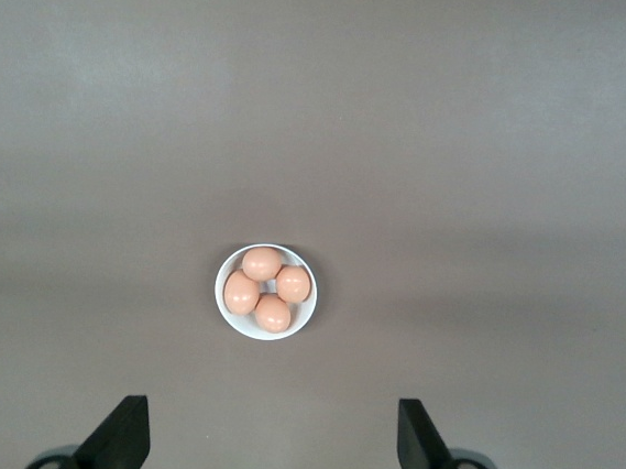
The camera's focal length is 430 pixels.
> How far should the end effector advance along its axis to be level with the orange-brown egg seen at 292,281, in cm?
32.9 centimeters in the pointing direction.
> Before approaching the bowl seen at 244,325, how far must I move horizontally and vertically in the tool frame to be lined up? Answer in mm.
Go 59 millimeters left and 69 millimeters down.
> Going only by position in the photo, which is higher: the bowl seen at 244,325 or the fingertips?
In the photo, the bowl seen at 244,325 appears higher than the fingertips.
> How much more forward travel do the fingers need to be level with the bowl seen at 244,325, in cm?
34.7 centimeters.
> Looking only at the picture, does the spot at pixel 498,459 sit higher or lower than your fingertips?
The spot at pixel 498,459 is lower in the picture.
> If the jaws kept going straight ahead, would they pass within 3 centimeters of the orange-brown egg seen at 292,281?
Yes
